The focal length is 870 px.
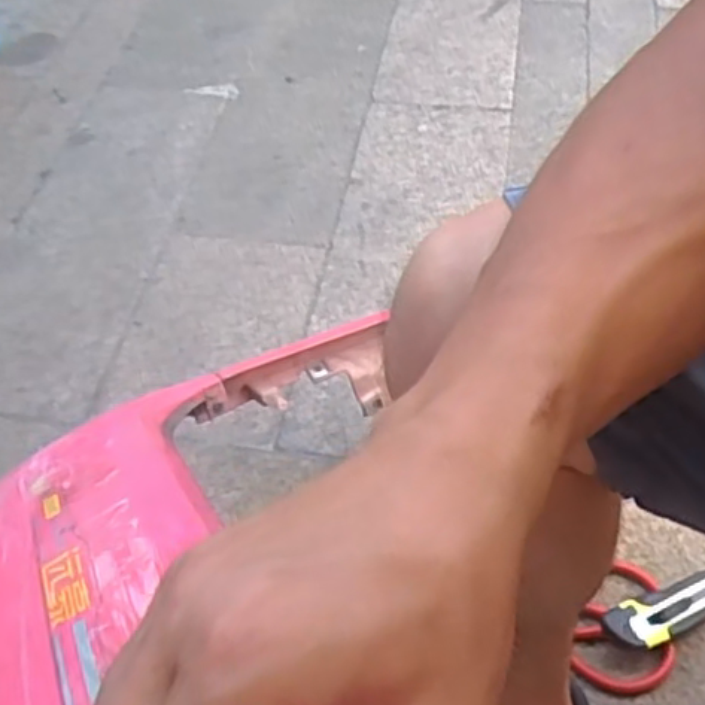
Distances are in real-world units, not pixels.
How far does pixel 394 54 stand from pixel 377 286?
1.455ft

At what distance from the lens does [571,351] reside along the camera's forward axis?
0.235m

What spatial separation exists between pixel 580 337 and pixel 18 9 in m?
1.290

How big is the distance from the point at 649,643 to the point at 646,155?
51.7 cm

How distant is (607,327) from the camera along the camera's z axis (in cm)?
24.5

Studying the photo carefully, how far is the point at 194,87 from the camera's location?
1.191m

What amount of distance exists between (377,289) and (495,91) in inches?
15.26

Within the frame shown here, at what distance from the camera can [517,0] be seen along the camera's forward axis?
1303 millimetres

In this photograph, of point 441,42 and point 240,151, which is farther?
point 441,42

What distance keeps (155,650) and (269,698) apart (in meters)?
0.033

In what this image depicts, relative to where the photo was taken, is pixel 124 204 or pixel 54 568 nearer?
pixel 54 568

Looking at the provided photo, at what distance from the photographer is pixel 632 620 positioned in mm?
681

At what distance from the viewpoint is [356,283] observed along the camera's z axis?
3.151 feet

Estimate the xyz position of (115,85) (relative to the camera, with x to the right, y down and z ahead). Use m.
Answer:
(-0.330, -0.371, 1.200)

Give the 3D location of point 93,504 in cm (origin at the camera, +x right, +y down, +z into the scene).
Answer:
(-11.6, 6.8, 38.2)

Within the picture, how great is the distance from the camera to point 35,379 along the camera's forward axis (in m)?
0.886

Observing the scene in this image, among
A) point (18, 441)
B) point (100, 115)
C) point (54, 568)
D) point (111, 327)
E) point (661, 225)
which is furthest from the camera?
point (100, 115)

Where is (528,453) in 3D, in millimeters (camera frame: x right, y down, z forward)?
(44, 25, 218)

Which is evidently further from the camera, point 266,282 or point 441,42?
point 441,42

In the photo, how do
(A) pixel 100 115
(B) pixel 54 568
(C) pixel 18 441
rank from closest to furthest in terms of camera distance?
(B) pixel 54 568 < (C) pixel 18 441 < (A) pixel 100 115

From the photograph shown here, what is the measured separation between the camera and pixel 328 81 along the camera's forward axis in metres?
1.182

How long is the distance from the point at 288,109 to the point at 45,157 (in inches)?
12.61

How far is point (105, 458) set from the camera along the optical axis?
426 millimetres
